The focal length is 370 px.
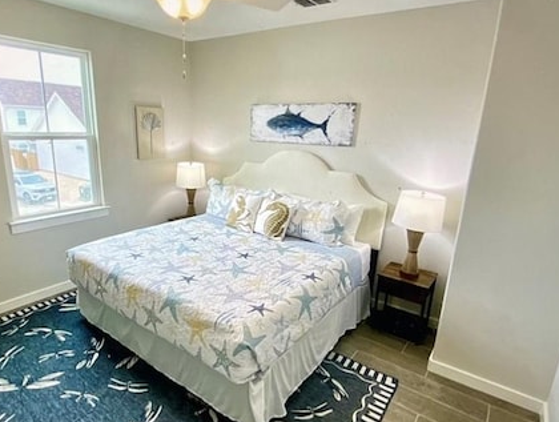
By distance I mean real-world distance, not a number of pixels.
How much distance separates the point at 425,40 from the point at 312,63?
0.95 meters

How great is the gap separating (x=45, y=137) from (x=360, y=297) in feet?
9.97

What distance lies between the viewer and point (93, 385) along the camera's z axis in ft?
7.13

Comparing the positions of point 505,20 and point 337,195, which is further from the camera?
point 337,195

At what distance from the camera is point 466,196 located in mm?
2463

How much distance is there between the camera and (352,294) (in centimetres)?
294

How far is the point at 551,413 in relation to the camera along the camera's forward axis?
216 centimetres

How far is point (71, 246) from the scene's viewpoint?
3.40 meters

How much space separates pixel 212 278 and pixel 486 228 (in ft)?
5.62

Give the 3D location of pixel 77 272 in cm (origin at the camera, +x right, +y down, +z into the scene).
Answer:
(-151, 46, 257)

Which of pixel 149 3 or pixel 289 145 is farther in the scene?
pixel 289 145

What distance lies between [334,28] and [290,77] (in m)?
0.56

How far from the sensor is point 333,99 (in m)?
3.57

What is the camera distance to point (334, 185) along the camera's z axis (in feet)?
11.7

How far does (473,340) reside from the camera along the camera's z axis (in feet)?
8.34

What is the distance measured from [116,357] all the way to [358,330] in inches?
76.2

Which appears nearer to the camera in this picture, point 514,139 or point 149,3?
point 514,139

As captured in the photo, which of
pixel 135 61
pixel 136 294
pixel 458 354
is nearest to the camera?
pixel 136 294

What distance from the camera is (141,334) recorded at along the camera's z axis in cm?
231

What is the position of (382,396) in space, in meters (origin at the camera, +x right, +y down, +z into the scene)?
(0.65, 1.19, 2.37)

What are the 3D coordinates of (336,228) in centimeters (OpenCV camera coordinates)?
(45, 16, 314)

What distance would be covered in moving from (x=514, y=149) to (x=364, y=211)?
1294 mm

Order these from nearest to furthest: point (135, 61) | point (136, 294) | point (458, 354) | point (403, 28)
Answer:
1. point (136, 294)
2. point (458, 354)
3. point (403, 28)
4. point (135, 61)
